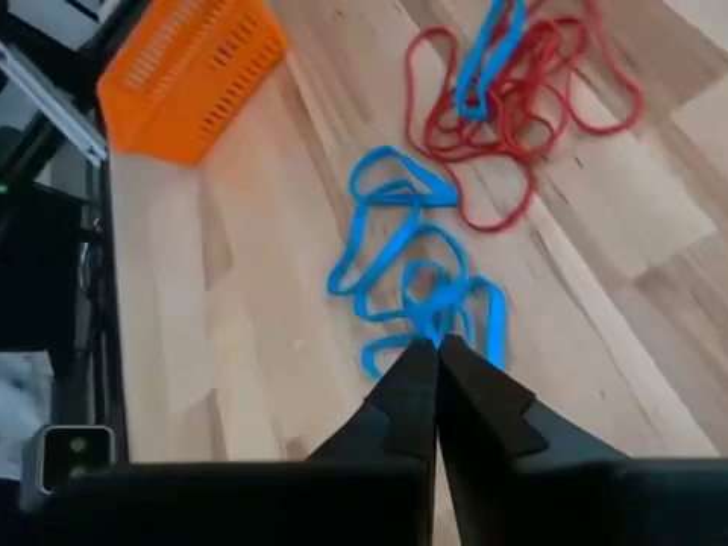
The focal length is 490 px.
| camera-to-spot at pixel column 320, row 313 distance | 0.27 metres |
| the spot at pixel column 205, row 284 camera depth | 0.35 metres |
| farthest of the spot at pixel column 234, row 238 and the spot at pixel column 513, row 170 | the spot at pixel column 234, row 238 |
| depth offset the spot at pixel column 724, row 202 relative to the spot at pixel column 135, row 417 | -0.19 metres |
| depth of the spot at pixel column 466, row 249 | 0.23 metres |
